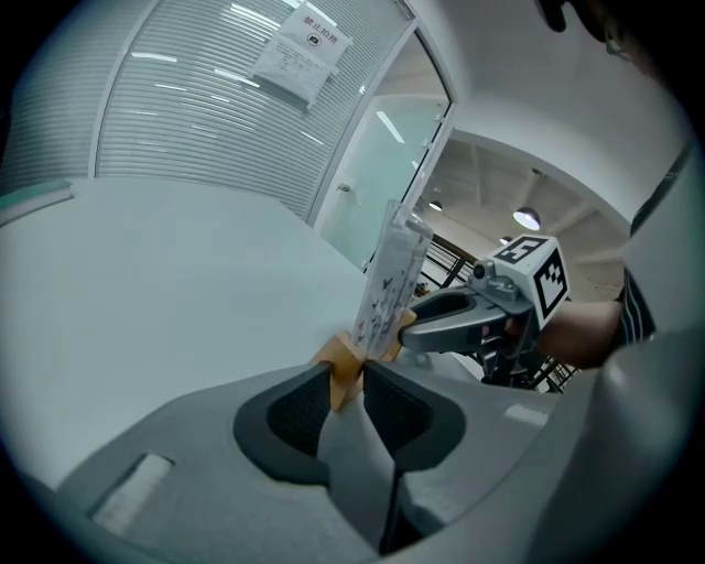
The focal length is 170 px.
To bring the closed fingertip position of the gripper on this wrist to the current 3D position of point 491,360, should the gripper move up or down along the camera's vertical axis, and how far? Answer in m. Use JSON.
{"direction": "down", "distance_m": 0.032}

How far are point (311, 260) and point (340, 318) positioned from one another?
0.505ft

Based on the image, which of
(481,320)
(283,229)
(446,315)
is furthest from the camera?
(283,229)

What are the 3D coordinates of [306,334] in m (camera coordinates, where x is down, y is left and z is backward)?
(0.059, 0.048, -0.175)

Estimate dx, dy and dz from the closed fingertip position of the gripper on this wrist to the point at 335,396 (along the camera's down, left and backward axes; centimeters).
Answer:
(3.5, 2.0, -0.3)

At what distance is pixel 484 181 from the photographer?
3.402m

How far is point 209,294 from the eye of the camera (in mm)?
154

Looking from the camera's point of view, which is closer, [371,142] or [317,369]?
[317,369]

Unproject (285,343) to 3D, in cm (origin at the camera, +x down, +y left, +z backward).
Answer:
(6.3, 6.5, -15.5)

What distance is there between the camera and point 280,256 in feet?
0.948

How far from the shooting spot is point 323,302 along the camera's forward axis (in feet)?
0.765

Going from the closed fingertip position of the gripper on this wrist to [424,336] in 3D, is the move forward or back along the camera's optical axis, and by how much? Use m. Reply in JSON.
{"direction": "forward", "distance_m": 0.031}

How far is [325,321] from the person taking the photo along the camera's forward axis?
0.672 ft

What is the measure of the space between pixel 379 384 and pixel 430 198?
21.478ft

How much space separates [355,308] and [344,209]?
2042 mm

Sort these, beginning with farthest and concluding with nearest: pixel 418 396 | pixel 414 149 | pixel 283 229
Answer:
1. pixel 414 149
2. pixel 283 229
3. pixel 418 396

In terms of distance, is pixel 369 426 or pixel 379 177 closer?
pixel 369 426

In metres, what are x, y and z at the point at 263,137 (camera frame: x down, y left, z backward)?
(-0.641, 0.388, -0.555)

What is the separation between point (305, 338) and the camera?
6.68 inches

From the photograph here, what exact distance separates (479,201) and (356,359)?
631.6 centimetres

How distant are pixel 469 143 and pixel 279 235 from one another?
4808 millimetres

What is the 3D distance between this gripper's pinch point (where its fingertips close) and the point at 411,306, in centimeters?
10.9

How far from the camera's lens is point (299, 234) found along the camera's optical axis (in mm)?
421

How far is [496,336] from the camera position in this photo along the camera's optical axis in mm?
132

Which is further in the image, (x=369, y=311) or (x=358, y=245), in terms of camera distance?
(x=358, y=245)

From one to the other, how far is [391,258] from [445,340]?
0.314 feet

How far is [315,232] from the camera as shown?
1.594ft
